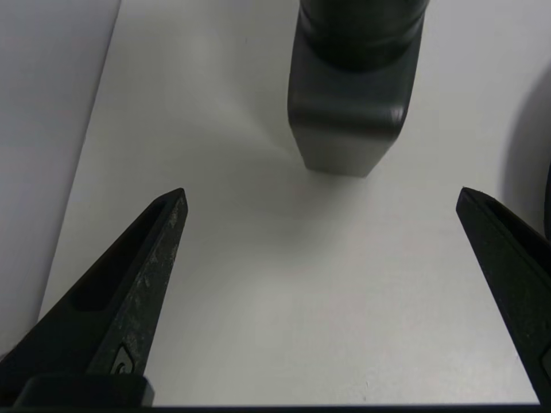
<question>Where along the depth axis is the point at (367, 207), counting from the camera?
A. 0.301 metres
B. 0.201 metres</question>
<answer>B</answer>
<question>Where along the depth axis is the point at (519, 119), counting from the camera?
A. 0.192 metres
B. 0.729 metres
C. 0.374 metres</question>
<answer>A</answer>
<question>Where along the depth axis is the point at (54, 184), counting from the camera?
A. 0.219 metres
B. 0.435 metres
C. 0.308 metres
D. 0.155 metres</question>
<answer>A</answer>
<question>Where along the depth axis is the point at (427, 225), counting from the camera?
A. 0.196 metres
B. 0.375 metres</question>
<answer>A</answer>
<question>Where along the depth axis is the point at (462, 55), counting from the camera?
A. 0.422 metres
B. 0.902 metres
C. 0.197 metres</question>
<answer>C</answer>
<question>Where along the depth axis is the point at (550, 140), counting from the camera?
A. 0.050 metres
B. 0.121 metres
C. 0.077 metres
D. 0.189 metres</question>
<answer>D</answer>
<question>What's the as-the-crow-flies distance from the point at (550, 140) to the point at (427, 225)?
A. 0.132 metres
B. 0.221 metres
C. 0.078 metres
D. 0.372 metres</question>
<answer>C</answer>
